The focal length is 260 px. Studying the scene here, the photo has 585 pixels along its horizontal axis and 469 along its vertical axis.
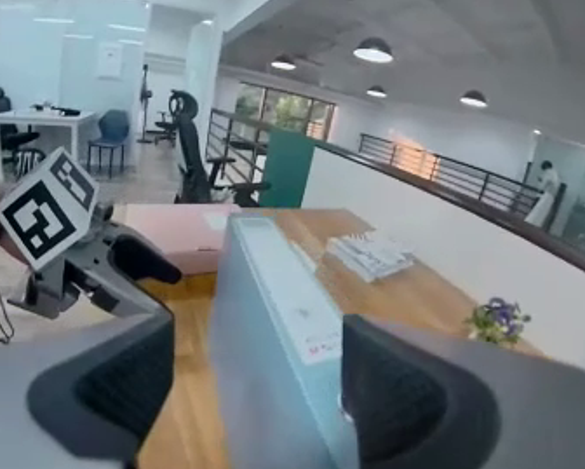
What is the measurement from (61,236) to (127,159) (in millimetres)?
3720

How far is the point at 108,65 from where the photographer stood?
2.45m

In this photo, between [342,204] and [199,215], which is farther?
[342,204]

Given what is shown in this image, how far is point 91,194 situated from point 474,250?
2.901 feet

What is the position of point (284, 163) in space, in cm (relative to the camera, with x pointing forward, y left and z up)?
(162.4, 4.4, 45.1)

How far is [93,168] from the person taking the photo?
2.75 metres

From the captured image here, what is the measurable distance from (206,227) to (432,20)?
525.5cm

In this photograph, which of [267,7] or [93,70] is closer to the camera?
[267,7]

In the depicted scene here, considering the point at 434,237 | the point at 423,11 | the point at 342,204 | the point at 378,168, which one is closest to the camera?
the point at 434,237

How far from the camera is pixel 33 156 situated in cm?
190.4

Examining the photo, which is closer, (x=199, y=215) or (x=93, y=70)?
(x=199, y=215)

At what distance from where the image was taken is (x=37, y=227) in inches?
6.08

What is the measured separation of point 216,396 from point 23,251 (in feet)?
0.97

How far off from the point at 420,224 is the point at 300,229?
405 millimetres

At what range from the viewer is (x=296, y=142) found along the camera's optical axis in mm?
1492

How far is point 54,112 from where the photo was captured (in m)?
2.00

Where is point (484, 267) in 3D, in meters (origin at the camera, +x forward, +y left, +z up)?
(0.686, -0.546, -0.110)

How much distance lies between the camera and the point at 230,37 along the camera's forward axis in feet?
9.98

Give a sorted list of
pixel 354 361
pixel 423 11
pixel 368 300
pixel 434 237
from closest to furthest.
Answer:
pixel 354 361 < pixel 368 300 < pixel 434 237 < pixel 423 11

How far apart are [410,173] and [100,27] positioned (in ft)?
12.79

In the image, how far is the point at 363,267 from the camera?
27.68 inches

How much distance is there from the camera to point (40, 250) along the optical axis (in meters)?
0.16

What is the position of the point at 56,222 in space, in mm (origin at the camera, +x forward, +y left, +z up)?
(160, 185, 2)
